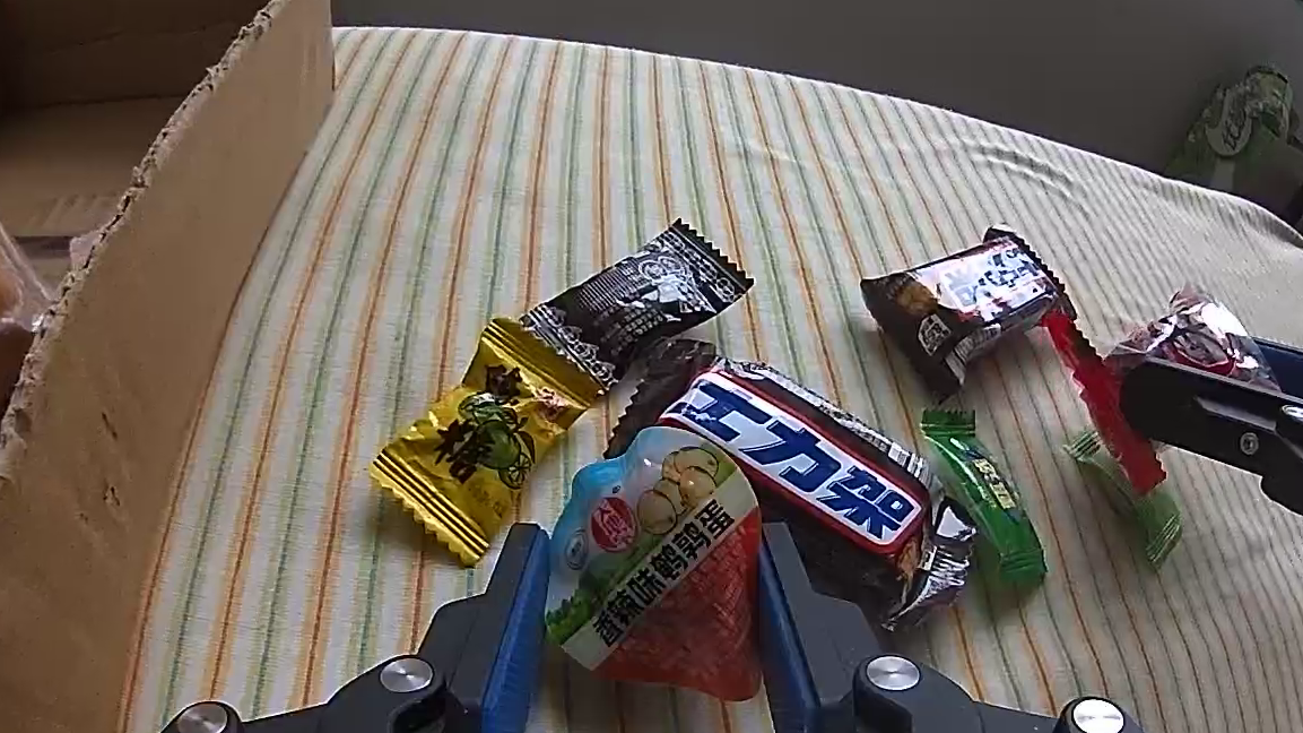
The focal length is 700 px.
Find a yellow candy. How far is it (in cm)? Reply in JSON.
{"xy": [458, 467], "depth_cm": 12.9}
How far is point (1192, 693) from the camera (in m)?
0.12
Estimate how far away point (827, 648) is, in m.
0.08
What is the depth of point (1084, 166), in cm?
28.4
